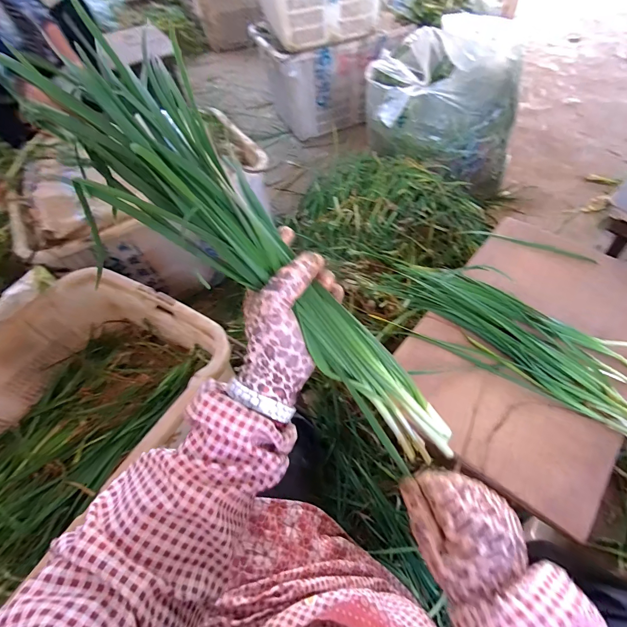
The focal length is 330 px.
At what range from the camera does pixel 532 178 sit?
4.642 feet

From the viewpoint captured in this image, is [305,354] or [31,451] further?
[31,451]

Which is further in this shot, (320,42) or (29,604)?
(320,42)

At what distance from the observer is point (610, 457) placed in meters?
0.432

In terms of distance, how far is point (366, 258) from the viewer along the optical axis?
3.147 feet

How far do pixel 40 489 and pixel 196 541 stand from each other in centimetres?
62.2

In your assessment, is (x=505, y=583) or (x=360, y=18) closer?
(x=505, y=583)

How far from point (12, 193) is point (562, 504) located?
1414mm

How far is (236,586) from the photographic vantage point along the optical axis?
341mm

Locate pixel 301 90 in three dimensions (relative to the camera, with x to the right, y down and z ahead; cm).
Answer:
(-3.7, -94.7, 153.8)

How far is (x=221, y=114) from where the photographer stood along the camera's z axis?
117.9 cm

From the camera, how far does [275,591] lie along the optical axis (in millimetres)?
343

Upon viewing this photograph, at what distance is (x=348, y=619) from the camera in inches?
11.59

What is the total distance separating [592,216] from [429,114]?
73.5 centimetres

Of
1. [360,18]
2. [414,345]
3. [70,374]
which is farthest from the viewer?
[360,18]

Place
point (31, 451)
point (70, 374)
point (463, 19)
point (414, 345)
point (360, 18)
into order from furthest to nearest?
point (360, 18) → point (463, 19) → point (70, 374) → point (31, 451) → point (414, 345)

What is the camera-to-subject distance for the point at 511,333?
54.0 cm

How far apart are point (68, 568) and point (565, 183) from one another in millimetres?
1825

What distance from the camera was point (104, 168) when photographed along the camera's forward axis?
357 millimetres

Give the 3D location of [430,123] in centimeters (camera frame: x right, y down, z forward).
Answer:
(38.7, -60.6, 110.7)

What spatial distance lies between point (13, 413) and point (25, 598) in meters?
0.785

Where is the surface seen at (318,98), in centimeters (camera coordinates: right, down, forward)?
(3.6, -93.4, 156.3)

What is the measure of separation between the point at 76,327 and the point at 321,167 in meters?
0.963
